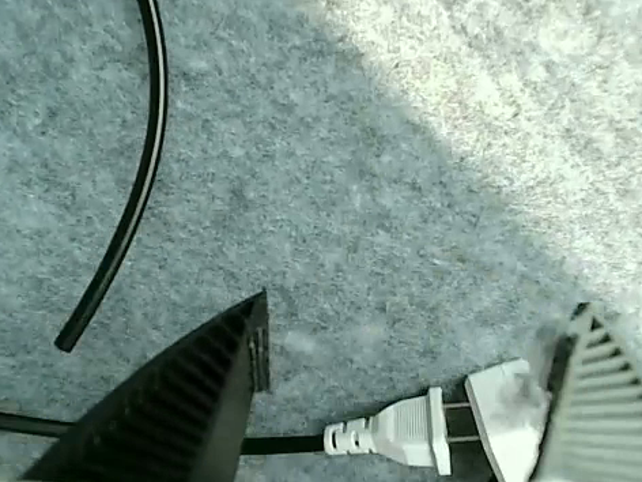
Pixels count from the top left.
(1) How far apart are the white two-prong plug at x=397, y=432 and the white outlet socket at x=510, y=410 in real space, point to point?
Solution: ~3.5 cm
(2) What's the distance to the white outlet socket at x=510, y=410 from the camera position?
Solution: About 19.0 cm.
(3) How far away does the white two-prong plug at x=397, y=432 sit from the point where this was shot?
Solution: About 19.8 cm.
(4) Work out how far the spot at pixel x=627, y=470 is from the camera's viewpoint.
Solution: Maybe 7.9 cm.
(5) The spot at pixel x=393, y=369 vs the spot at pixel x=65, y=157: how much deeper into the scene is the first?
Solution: The spot at pixel x=393, y=369 is farther by 3.6 cm.
